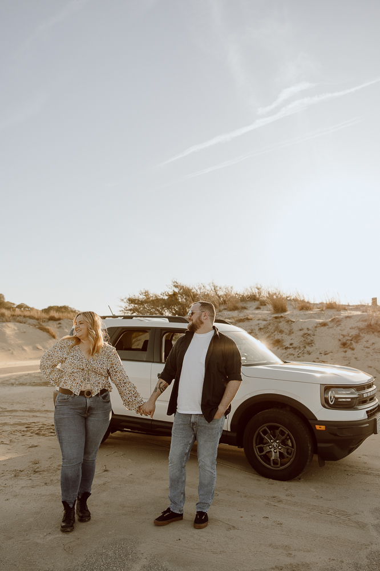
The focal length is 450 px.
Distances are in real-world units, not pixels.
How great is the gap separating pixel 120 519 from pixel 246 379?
2241 millimetres

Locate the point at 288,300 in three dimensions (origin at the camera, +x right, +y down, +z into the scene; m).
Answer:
(4.97, 0.76, 22.52)

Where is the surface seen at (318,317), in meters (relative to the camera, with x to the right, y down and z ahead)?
(5.20, 1.30, 18.03)

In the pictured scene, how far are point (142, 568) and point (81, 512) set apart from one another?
3.50 feet

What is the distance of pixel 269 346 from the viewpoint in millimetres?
16547

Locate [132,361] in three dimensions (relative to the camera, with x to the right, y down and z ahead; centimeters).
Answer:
(-86, 113, 661)

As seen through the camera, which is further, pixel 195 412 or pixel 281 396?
pixel 281 396

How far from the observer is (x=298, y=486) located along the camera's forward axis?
5199mm

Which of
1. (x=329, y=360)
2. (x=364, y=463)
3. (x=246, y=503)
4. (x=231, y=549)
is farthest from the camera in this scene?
(x=329, y=360)

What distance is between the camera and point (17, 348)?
26750 mm

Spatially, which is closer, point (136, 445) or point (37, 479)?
point (37, 479)

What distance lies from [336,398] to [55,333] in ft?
89.9

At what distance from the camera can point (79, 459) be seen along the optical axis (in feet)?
12.9

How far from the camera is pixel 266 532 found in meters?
4.01

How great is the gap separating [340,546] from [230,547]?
93 cm

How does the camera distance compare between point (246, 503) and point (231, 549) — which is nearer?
point (231, 549)

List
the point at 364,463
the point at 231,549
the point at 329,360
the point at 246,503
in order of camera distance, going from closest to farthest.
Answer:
the point at 231,549 < the point at 246,503 < the point at 364,463 < the point at 329,360

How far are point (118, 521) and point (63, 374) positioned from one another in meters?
1.50

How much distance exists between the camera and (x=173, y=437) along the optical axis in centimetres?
416

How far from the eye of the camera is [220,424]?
409cm

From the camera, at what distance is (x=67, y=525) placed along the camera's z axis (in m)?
3.93

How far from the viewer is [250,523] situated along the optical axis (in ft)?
13.7

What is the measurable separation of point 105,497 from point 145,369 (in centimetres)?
197
